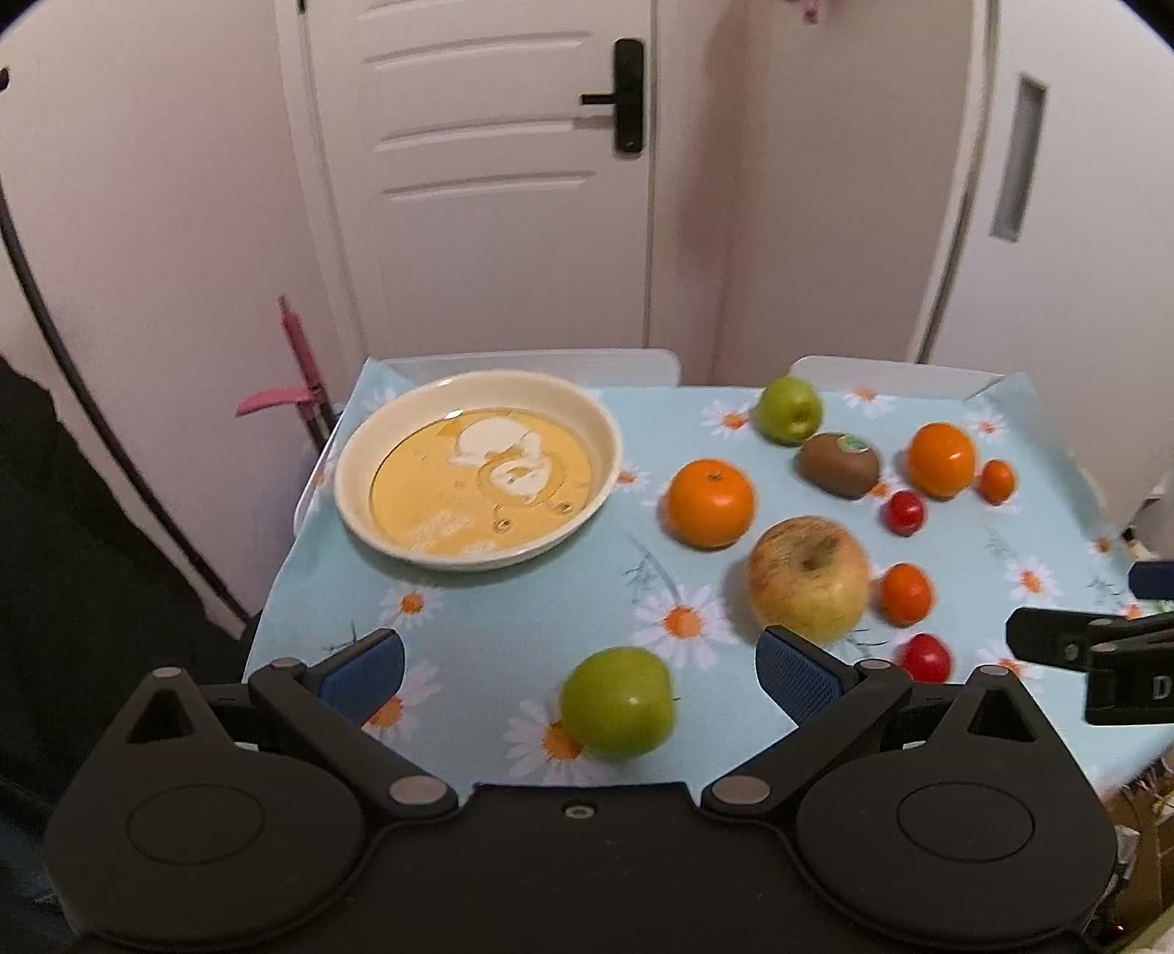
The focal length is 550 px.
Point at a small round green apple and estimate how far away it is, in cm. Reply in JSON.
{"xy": [618, 701], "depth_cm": 23.0}
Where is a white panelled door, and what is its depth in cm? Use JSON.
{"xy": [485, 184], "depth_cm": 107.7}
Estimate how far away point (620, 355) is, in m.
0.453
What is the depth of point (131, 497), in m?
0.596
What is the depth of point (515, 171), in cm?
105.9
